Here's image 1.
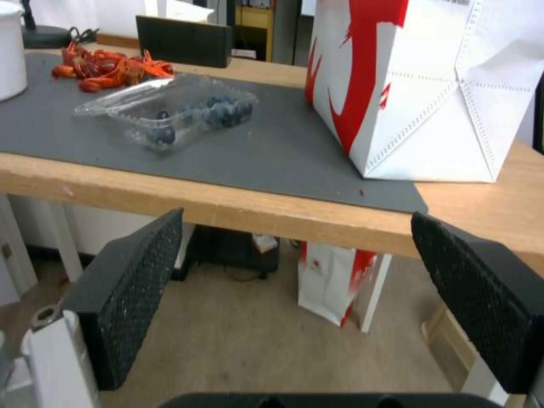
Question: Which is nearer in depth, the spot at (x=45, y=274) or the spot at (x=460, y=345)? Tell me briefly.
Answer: The spot at (x=460, y=345), it seems.

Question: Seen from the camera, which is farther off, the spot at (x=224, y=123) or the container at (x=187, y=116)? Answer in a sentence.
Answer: The spot at (x=224, y=123) lies farther out.

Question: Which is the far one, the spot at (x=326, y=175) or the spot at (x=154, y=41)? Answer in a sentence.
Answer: That would be the spot at (x=154, y=41).

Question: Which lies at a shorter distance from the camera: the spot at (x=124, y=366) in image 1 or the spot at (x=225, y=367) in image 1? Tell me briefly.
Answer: Closer: the spot at (x=124, y=366) in image 1

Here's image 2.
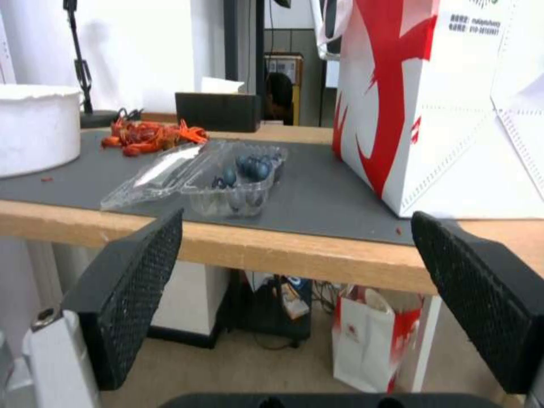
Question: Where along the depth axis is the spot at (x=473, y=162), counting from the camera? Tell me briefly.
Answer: Close to 30.8 cm.

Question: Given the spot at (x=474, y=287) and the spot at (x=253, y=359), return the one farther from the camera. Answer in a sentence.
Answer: The spot at (x=253, y=359), it's more distant.

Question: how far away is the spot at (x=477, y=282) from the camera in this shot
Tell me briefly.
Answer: About 8.2 cm.

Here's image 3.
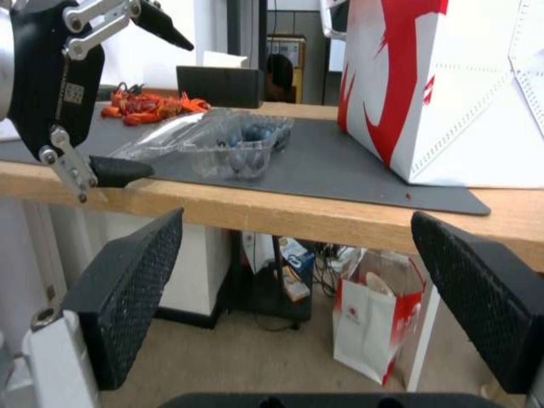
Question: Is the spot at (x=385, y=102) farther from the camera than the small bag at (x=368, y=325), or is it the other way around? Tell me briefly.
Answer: Farther: the small bag at (x=368, y=325)

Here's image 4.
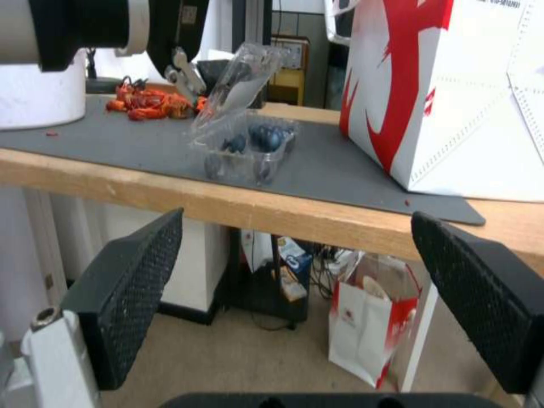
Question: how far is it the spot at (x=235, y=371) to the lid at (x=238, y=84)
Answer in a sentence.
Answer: My estimate is 98.3 cm.

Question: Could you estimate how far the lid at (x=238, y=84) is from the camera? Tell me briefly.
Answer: Around 28.6 cm.

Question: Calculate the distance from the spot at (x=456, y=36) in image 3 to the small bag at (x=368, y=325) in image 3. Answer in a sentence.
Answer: That's roughly 88.3 cm.

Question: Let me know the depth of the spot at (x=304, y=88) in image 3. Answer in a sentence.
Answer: Its depth is about 272.8 cm.

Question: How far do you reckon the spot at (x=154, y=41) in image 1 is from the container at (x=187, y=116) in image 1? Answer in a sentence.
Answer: That's roughly 47.3 cm.

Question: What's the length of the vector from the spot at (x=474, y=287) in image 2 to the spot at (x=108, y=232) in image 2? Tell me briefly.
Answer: Somewhere around 32.2 cm.

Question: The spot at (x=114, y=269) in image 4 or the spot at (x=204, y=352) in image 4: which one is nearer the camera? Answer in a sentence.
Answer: The nearer one is the spot at (x=114, y=269) in image 4.

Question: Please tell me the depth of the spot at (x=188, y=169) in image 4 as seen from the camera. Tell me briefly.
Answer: 32.9 cm.

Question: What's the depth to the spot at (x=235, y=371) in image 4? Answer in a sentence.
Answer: The depth is 107.5 cm.

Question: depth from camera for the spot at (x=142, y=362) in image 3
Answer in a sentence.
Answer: The depth is 109.7 cm.

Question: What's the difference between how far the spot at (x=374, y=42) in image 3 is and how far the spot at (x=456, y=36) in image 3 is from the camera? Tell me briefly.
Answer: Looks like 9.5 cm.

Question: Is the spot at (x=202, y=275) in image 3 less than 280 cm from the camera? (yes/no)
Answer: Yes.

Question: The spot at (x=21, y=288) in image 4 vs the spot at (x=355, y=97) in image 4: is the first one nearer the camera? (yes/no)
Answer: No.

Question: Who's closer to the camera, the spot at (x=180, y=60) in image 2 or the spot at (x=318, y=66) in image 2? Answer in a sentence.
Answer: The spot at (x=180, y=60) in image 2 is in front.

